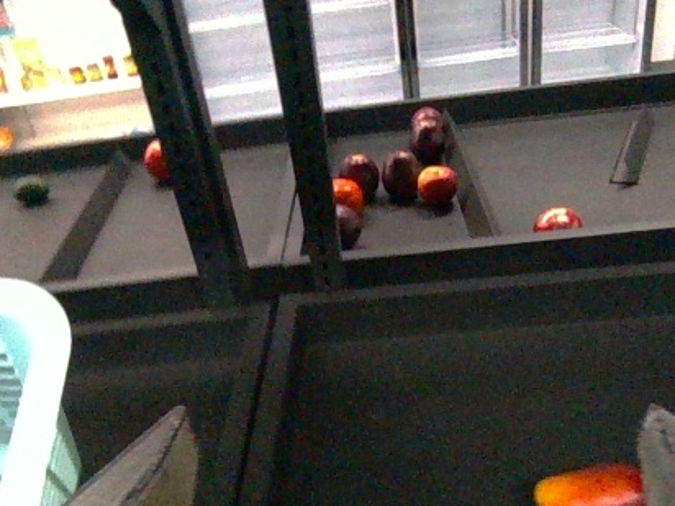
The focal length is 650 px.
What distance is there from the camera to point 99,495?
0.247ft

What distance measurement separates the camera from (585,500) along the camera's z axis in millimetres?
566

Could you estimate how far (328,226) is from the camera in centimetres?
86.7

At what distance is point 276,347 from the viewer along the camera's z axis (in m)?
0.825

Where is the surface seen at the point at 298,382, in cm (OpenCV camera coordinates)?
(-4.7, 16.0, 80.0)

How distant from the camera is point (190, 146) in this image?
744 mm

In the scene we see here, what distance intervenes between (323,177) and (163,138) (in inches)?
7.96

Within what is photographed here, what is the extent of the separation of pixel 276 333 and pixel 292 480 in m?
0.225

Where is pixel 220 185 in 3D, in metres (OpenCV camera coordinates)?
(-0.139, -0.079, 0.782)

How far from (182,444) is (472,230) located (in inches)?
40.45

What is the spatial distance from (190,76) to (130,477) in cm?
69.3

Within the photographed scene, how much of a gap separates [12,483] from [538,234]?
760mm

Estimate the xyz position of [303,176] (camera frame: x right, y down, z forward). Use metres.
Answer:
(-0.042, -0.097, 0.830)

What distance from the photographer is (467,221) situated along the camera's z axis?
1113 millimetres

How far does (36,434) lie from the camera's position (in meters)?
0.288

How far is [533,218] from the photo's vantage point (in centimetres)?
109.9

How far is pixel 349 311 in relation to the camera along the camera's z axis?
0.866 metres
